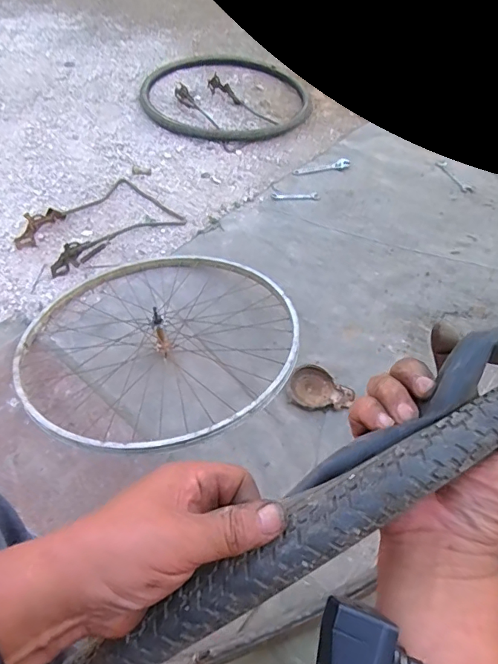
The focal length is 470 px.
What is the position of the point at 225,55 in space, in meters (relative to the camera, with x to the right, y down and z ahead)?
(-0.094, -1.082, 1.824)

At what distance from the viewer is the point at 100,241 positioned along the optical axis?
1206 mm

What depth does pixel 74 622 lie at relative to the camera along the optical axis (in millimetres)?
239

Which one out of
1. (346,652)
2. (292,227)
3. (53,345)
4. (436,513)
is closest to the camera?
(346,652)

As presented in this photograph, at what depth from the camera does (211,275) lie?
1.152 m

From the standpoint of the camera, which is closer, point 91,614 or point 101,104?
point 91,614

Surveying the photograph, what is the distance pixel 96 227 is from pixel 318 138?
2.608 ft

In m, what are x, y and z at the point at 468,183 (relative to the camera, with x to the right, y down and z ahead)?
(0.693, -0.469, 1.471)

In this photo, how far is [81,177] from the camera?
137.7 centimetres

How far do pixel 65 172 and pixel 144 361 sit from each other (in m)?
0.750

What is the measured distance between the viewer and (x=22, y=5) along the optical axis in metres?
1.872

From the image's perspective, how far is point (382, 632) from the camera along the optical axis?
22.3 centimetres

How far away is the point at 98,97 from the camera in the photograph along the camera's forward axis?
5.225ft

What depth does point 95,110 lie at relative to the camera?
1.550 meters

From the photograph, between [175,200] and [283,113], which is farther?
[283,113]

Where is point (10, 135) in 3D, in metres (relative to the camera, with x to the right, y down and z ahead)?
(-0.742, -0.610, 1.446)

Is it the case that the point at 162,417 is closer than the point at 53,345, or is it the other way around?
the point at 162,417

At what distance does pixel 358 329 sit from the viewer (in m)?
1.102

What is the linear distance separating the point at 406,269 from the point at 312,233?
0.272 metres

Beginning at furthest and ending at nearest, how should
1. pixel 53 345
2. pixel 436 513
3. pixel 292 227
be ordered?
pixel 292 227, pixel 53 345, pixel 436 513

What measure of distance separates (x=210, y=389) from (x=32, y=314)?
18.65 inches

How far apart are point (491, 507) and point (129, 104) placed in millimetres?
1683

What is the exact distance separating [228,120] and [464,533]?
1.572 meters
